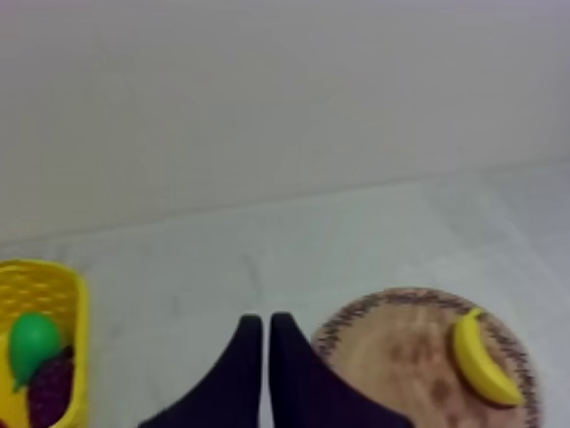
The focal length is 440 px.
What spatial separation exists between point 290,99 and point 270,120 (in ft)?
0.139

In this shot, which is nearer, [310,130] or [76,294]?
[76,294]

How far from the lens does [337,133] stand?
26.58 inches

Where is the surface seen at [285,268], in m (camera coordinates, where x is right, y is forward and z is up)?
(0.000, 0.630, -0.077)

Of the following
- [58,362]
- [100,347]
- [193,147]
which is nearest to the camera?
[58,362]

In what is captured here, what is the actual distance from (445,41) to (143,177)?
51.1 cm

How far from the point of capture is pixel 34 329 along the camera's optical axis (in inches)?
16.73

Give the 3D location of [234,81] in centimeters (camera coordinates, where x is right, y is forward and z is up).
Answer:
(-6.7, 57.7, 18.0)

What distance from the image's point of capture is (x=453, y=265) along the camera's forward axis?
63.1 centimetres

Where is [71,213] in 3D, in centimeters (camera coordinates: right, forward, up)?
(-32.8, 62.1, 0.1)

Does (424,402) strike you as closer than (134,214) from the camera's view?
Yes

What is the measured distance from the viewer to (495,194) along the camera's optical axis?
764mm

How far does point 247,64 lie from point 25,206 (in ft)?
1.291

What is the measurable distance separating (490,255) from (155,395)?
0.529m

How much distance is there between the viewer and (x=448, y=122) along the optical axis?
722 mm

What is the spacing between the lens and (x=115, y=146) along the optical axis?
0.581 metres

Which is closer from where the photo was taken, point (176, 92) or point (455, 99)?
point (176, 92)

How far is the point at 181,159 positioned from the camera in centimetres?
62.5

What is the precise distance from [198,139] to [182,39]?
5.91 inches

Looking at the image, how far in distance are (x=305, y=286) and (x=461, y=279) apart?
0.766 feet

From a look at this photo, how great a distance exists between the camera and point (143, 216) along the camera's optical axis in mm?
665

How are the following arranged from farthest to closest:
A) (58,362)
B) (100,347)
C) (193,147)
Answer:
1. (193,147)
2. (100,347)
3. (58,362)

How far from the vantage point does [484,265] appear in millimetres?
628
